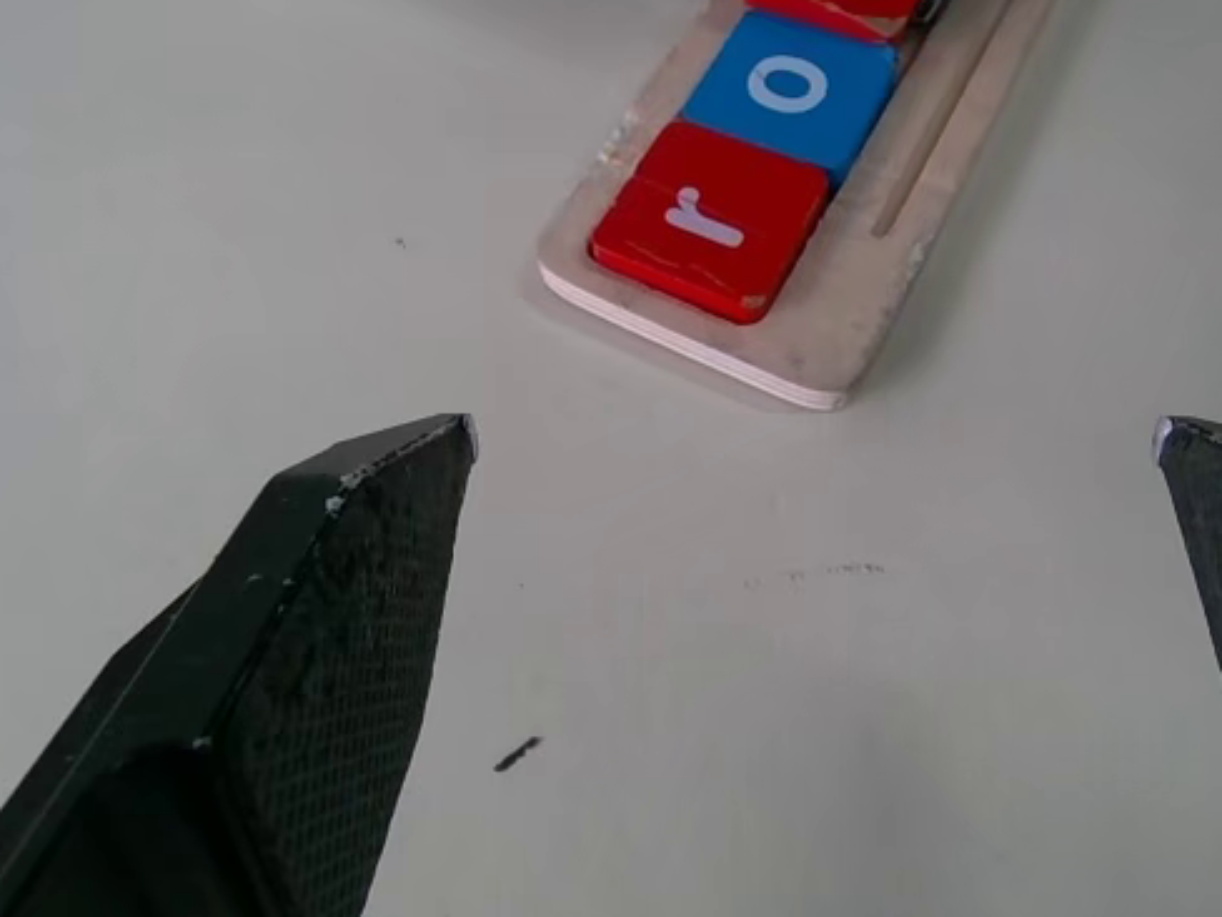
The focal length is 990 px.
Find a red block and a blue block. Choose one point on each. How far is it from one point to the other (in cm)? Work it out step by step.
Red block: at (709, 224), depth ≈ 16.8 cm
Blue block: at (800, 91), depth ≈ 18.1 cm
Gap across the image ≈ 3.1 cm
Depth gap = 18.1 − 16.8 = 1.3 cm
Distance = √(gap across the image² + depth gap²) = √(3.1² + 1.3²) = 3.4 cm
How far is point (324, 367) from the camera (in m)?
0.166
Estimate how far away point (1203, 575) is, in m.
0.095
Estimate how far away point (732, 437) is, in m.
0.163
